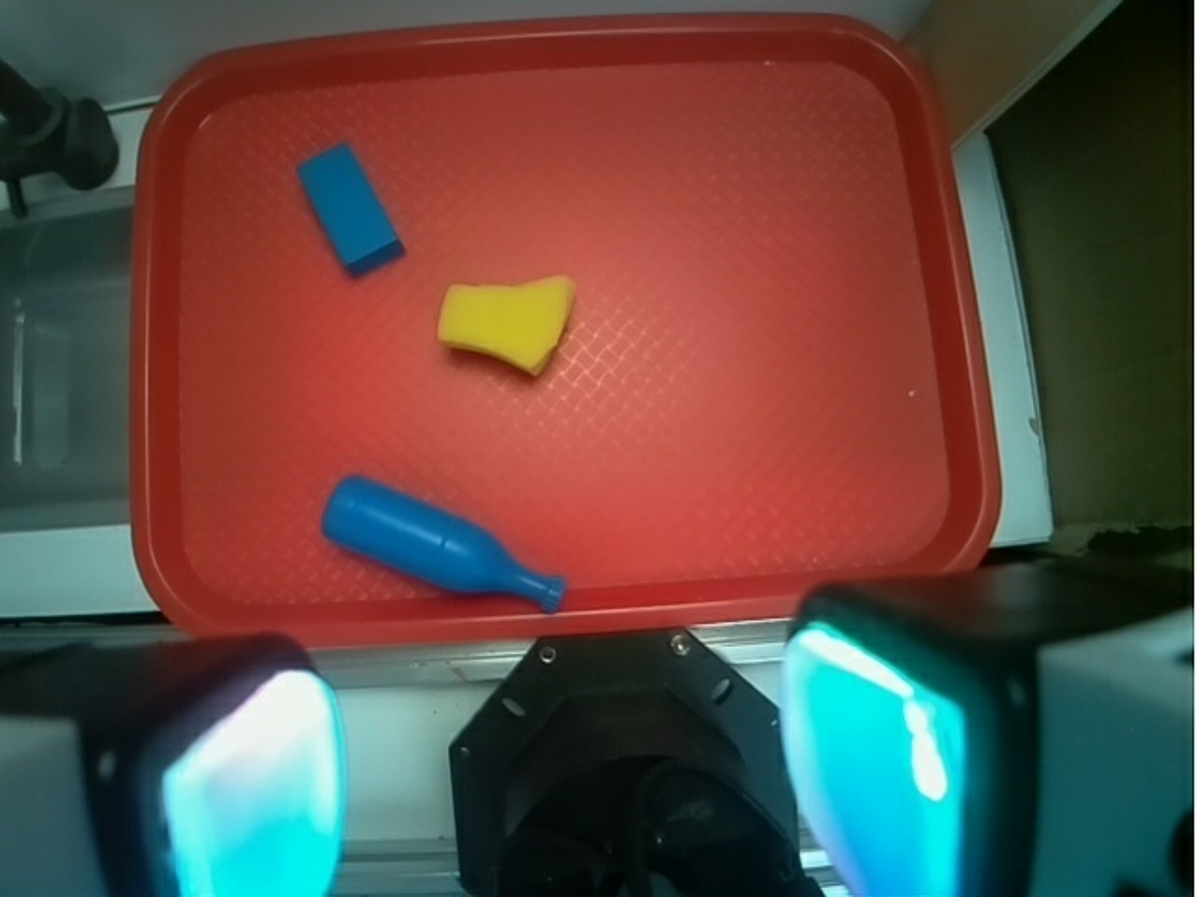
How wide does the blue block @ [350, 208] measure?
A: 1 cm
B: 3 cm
B
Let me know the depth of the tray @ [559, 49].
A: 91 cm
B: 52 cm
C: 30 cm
C
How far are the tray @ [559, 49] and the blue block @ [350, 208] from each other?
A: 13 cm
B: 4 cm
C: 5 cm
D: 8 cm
A
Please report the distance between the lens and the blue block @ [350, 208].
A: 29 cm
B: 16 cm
A
